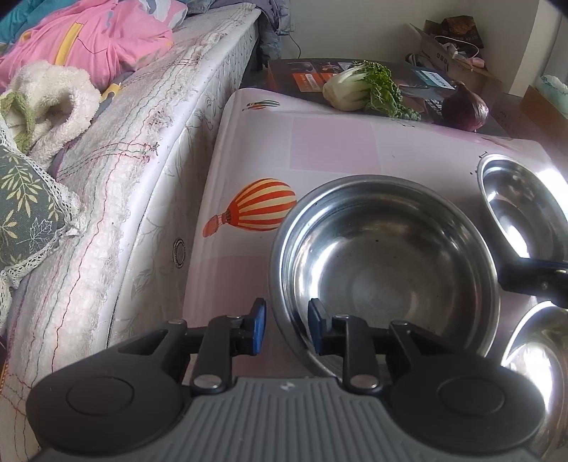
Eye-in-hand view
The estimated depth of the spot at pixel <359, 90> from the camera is 36.0cm.
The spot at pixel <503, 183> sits 22.6cm from the camera.
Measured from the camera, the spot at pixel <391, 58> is 127.1cm away.
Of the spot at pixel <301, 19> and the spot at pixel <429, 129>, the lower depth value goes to the spot at pixel <429, 129>.
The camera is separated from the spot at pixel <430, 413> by 4.4cm.
